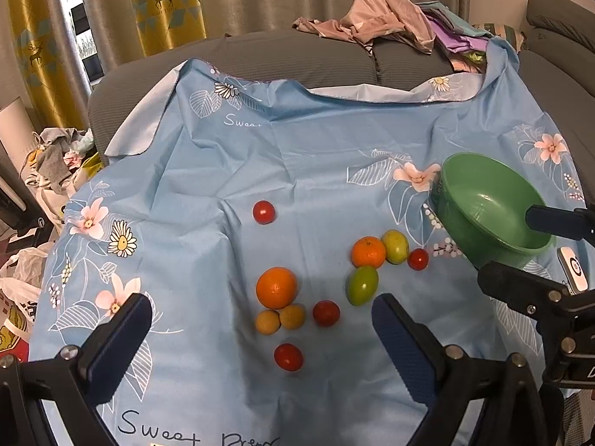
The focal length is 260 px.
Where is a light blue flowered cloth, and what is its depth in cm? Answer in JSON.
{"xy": [205, 412], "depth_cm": 20.3}
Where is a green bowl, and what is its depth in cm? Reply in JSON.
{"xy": [480, 198], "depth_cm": 34.0}
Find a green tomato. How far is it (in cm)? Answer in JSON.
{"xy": [363, 284], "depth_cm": 26.0}
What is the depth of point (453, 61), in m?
0.537
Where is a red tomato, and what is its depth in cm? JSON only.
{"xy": [325, 313], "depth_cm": 25.4}
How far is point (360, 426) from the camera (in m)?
0.170
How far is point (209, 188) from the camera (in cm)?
43.5
